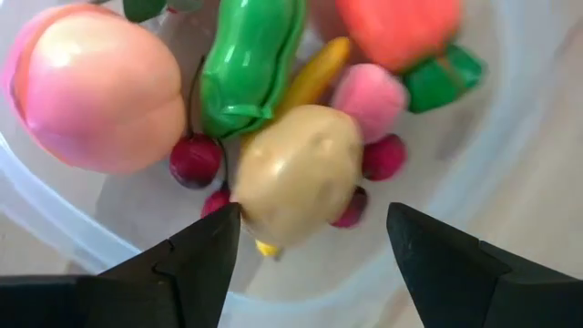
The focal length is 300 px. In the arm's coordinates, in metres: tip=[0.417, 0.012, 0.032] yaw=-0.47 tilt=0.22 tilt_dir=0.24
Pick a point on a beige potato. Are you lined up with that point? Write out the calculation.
Beige potato: at (298, 174)
Going straight down, the gripper lands at: (321, 218)
Offset right in the picture: about -0.010 m
Offset up in the picture: about 0.019 m
Picture right, in the arm's axes = (cos(yaw), sin(yaw)) = (cos(-0.47), sin(-0.47)) = (0.892, -0.453)
Picture up, in the arm's axes = (-sin(yaw), cos(yaw)) = (0.453, 0.892)
Move = offset right * picture right + offset up * picture up = -0.010 * (0.892, -0.453) + 0.019 * (0.453, 0.892) = (0.000, 0.021) m
New position = tip + move = (0.417, 0.012) + (0.000, 0.021) = (0.417, 0.033) m
Length of the move = sqrt(0.000^2 + 0.021^2) = 0.021 m
Lined up (within 0.02 m)? 0.021 >= 0.02, so no
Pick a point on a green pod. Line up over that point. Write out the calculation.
Green pod: at (260, 28)
Going straight down, the gripper lands at: (321, 218)
Offset right in the picture: about -0.021 m
Offset up in the picture: about 0.066 m
Picture right, in the arm's axes = (cos(yaw), sin(yaw)) = (cos(-0.47), sin(-0.47)) = (0.892, -0.453)
Picture up, in the arm's axes = (-sin(yaw), cos(yaw)) = (0.453, 0.892)
Move = offset right * picture right + offset up * picture up = -0.021 * (0.892, -0.453) + 0.066 * (0.453, 0.892) = (0.011, 0.068) m
New position = tip + move = (0.417, 0.012) + (0.011, 0.068) = (0.428, 0.080) m
Length of the move = sqrt(0.011^2 + 0.068^2) = 0.069 m
Lined up to begin with (within 0.02 m)? 0.069 >= 0.02, so no
